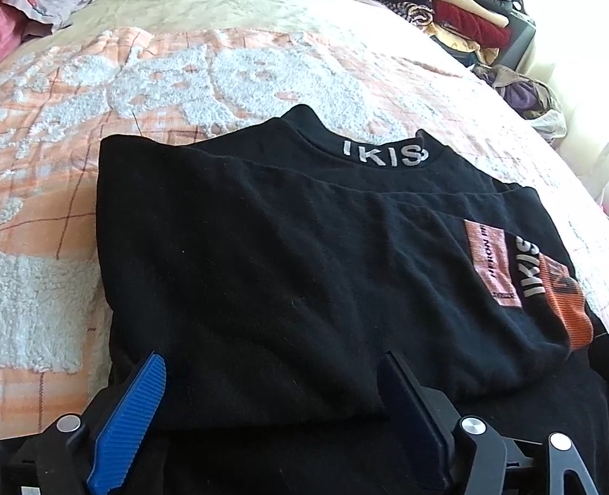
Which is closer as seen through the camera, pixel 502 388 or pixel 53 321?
pixel 53 321

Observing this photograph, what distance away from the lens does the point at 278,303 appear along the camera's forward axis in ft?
0.466

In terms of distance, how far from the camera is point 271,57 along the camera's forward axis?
387 millimetres

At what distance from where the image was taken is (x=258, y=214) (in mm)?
168

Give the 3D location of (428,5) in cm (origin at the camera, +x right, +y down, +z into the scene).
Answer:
(62.7, -116.8, 123.2)

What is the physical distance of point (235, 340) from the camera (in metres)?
0.128

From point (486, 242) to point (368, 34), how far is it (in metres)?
0.645

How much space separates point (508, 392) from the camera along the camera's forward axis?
0.159 metres

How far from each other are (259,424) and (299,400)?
0.018 m

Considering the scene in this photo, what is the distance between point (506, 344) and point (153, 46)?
49.3 cm

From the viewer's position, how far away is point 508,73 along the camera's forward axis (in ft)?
4.177

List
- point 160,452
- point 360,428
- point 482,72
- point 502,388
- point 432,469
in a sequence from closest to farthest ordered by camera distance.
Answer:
point 432,469, point 160,452, point 360,428, point 502,388, point 482,72

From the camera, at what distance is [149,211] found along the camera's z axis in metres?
0.151

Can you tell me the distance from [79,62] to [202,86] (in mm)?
160

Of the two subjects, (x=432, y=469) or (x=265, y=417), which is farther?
(x=265, y=417)

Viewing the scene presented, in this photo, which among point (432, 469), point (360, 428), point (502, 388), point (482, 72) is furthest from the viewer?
point (482, 72)

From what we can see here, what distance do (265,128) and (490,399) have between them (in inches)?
8.92

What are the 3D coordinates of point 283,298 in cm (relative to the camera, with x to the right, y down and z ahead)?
(-0.9, 2.2, 14.5)

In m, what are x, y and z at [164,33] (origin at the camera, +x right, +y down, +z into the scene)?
(-0.205, -0.339, 0.414)

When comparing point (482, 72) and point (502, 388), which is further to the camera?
point (482, 72)

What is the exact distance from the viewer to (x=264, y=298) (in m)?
0.142

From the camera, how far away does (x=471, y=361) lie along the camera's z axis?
0.510 feet

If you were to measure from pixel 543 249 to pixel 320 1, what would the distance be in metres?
0.933
